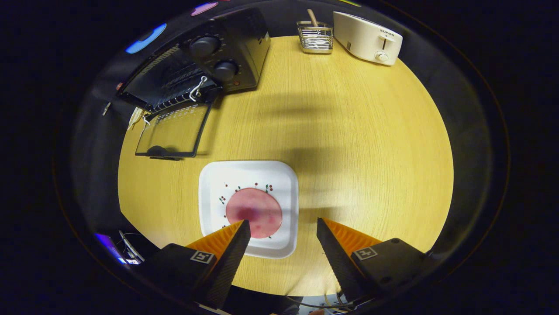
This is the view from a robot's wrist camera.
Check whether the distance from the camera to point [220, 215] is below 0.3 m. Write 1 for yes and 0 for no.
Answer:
1
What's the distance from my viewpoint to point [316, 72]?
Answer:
~0.215 m
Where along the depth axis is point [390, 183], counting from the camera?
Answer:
~0.169 m
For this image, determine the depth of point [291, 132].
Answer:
~0.209 m
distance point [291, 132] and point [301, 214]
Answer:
~0.139 m
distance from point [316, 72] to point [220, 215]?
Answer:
~0.343 m
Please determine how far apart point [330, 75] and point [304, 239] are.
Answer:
~0.325 m
